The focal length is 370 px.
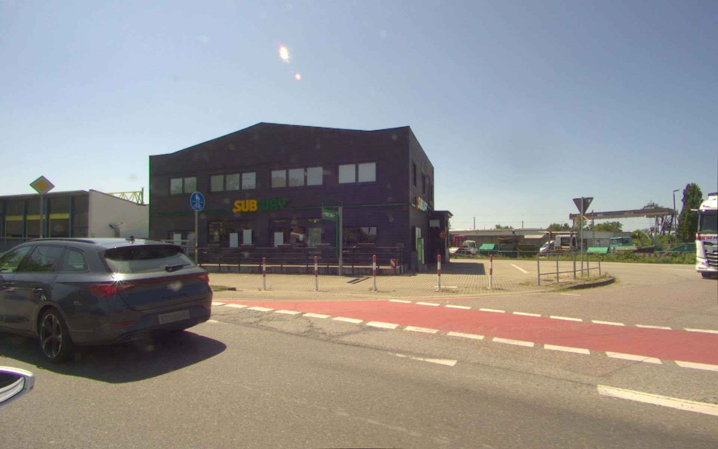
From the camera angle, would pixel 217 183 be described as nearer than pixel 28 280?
No

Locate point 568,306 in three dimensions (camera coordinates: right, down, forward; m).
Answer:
(4.91, 1.70, 8.62)

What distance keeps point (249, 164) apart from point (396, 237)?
1022 centimetres

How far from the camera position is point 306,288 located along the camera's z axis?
1224 cm

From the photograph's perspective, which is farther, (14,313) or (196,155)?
(196,155)

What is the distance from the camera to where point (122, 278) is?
13.3 ft

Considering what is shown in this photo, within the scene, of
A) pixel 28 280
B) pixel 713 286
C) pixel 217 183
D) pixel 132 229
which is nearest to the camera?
pixel 28 280

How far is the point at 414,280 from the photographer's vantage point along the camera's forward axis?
46.7 feet

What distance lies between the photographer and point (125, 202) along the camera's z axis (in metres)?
35.9

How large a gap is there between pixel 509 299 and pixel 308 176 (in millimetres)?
14515

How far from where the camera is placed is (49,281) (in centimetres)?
450

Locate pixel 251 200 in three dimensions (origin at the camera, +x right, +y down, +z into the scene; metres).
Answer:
(-6.53, -1.80, 22.28)

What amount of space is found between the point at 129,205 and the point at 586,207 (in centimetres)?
3841

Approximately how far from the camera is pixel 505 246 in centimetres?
4500

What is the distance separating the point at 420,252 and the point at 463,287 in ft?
22.7

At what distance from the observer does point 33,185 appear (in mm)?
10631

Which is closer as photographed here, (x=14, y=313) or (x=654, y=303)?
(x=14, y=313)

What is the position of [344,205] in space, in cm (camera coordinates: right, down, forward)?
(-85, -137, 2037)

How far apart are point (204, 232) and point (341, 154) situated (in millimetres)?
10326

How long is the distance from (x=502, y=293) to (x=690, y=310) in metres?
4.12

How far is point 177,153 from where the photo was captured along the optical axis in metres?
24.6

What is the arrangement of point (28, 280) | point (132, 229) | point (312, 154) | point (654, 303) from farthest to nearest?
1. point (132, 229)
2. point (312, 154)
3. point (654, 303)
4. point (28, 280)

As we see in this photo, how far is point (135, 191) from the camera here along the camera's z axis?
3787cm
